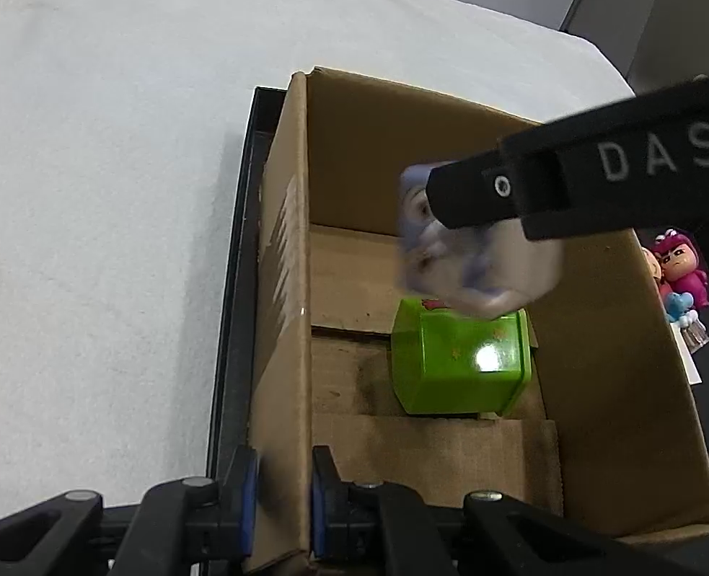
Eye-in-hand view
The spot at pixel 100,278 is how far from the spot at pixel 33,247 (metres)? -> 0.046 m
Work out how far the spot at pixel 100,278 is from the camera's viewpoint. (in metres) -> 0.248 m
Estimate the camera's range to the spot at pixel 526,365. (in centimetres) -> 22.5 cm
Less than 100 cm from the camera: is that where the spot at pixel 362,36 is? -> Yes
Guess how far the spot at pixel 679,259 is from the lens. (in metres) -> 0.360 m
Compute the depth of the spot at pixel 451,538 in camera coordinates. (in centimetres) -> 9.3 cm
